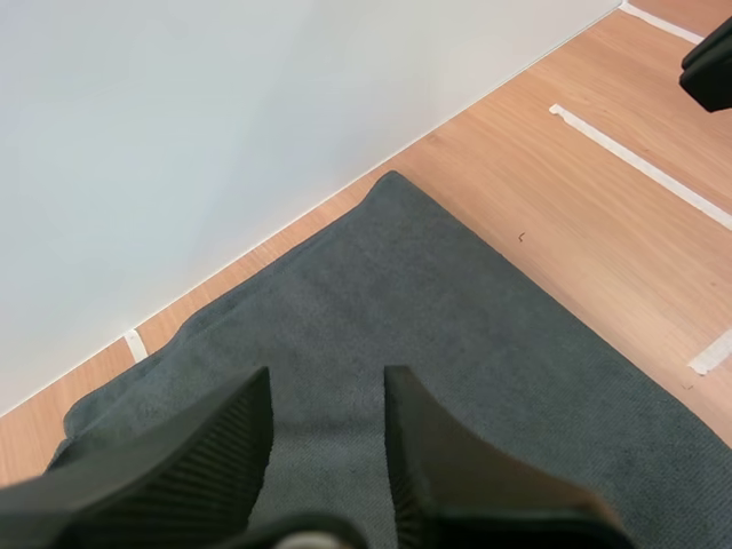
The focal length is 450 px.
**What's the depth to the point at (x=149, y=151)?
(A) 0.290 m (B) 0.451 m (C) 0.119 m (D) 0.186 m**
A

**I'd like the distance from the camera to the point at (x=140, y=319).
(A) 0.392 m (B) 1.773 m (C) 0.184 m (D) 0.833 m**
A

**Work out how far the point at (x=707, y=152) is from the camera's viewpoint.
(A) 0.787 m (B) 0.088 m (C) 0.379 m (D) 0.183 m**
C

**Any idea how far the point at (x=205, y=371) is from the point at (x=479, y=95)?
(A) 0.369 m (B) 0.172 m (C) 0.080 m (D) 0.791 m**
A

